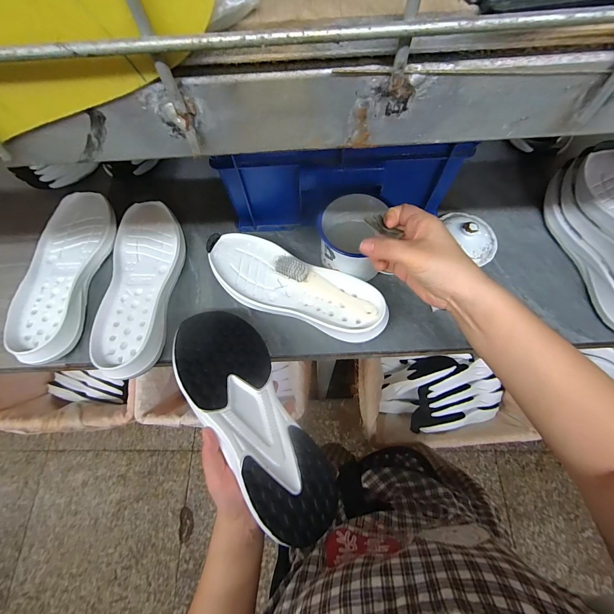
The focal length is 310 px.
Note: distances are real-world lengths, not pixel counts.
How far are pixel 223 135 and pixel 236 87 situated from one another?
18 mm

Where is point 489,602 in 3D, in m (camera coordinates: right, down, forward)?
(0.113, 0.183, 0.192)

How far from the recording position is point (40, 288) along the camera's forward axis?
0.480 m

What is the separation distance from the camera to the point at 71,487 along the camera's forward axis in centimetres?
130.9

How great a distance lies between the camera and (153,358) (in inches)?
17.37

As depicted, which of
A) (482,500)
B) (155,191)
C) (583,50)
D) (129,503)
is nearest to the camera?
(583,50)

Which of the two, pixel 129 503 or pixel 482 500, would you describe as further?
pixel 129 503

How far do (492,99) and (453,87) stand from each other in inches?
0.60

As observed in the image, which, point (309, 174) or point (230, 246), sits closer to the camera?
point (309, 174)

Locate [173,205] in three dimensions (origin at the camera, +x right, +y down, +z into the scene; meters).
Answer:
(-0.261, -0.198, 0.611)

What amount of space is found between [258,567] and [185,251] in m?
0.446

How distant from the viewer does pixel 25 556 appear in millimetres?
1254

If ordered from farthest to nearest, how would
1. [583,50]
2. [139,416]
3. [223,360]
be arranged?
[139,416]
[223,360]
[583,50]

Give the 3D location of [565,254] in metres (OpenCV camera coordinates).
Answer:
(0.411, -0.083, 0.494)

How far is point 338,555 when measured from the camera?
11.56 inches

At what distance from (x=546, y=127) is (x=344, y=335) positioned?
343mm

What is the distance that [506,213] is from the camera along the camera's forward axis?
0.525 meters

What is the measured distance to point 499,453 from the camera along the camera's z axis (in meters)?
1.269

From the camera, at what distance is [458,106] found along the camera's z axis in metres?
0.104

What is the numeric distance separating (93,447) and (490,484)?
1.680m

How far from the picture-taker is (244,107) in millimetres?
101

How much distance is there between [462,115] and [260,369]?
0.326 m

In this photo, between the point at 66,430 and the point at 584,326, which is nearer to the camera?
the point at 584,326
